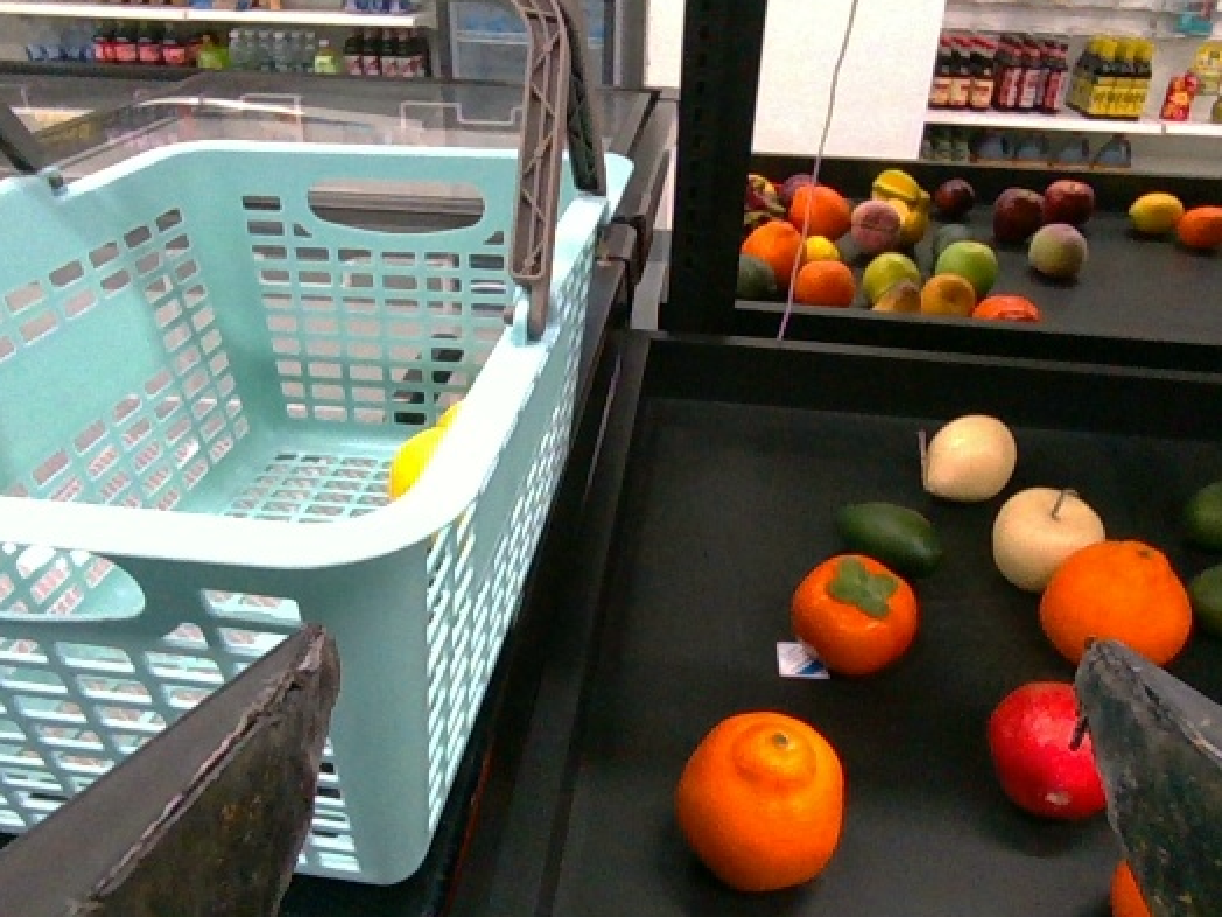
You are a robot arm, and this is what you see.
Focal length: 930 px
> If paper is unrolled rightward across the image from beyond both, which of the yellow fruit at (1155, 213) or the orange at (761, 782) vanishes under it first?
the orange
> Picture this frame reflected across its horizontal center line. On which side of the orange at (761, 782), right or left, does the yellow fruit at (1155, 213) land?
right
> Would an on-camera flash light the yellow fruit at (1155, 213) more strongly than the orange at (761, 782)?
no
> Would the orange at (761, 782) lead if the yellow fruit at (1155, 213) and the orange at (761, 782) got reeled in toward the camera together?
yes
